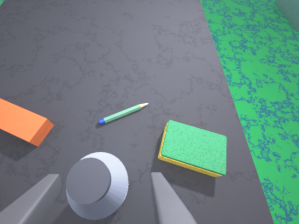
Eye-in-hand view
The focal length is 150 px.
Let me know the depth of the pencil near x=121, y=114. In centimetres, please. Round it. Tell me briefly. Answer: Roughly 26cm from the viewpoint.
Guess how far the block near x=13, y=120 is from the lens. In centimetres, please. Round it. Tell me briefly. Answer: Roughly 21cm.
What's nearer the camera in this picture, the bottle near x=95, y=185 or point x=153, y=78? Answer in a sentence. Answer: The bottle near x=95, y=185 is closer to the camera.
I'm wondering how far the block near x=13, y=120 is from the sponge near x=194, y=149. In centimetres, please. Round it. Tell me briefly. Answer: Straight line: 28cm.
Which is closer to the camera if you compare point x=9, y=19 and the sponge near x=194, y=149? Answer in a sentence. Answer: The sponge near x=194, y=149 is closer to the camera.
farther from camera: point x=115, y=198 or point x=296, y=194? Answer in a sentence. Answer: Point x=296, y=194 is farther.
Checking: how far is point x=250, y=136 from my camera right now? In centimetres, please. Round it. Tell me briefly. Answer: Looks like 123cm.
